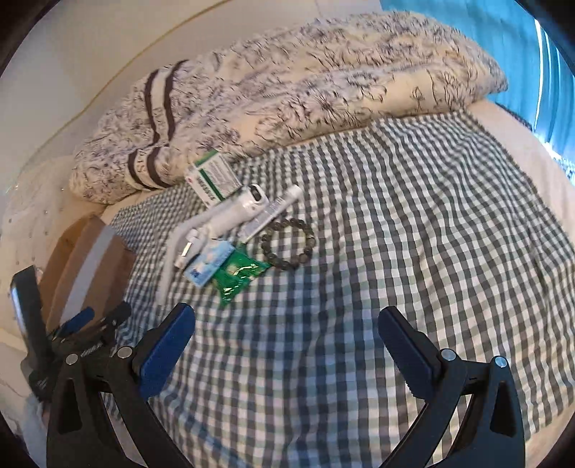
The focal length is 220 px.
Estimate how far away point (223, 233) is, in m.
0.351
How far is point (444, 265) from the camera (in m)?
0.194
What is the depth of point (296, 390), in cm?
18.0
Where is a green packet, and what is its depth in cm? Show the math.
Location: (238, 270)
Opposite edges: (225, 261), (247, 286)
Apparent span = sqrt((247 - 225)^2 + (286 - 261)^2) = 33 px
Actual span: about 4.4 cm
Depth = focal length * actual span / apparent span = 220 * 4.4 / 33 = 29.3 cm
